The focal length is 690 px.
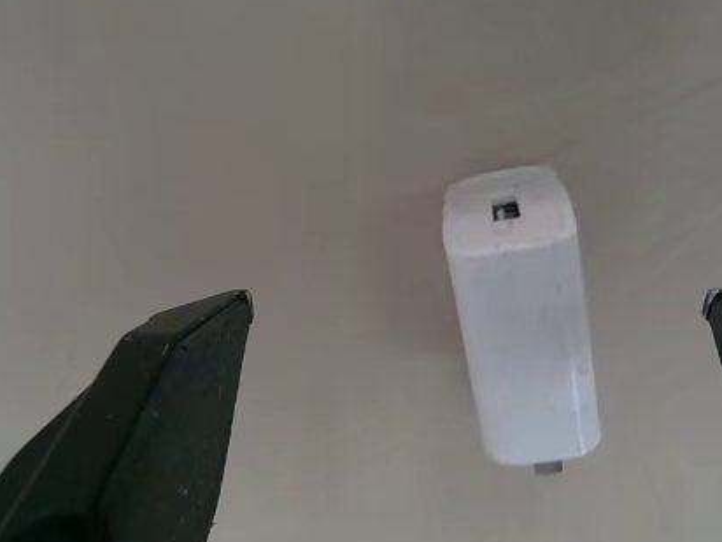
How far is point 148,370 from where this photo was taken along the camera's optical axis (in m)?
0.072

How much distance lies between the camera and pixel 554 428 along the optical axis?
0.431ft

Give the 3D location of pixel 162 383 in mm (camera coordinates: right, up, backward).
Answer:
(-20, -11, -71)

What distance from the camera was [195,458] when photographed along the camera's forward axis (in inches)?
3.16

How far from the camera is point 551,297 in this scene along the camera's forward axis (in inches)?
4.72

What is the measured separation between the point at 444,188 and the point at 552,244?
0.103 feet

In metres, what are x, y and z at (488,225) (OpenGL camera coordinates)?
(0.022, 0.008, -0.120)

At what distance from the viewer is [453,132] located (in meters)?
0.136

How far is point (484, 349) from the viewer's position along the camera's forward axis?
0.127 m

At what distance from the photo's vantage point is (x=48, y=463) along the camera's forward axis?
0.065 m

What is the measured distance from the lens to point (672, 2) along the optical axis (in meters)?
0.120

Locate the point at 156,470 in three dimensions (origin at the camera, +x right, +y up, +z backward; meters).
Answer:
(-0.020, -0.020, -0.070)

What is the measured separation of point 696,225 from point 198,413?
10.7 centimetres

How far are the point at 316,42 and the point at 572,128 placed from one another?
5.2 cm

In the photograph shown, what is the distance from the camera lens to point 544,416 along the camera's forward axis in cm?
13.1

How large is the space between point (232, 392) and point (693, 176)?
9.9 cm
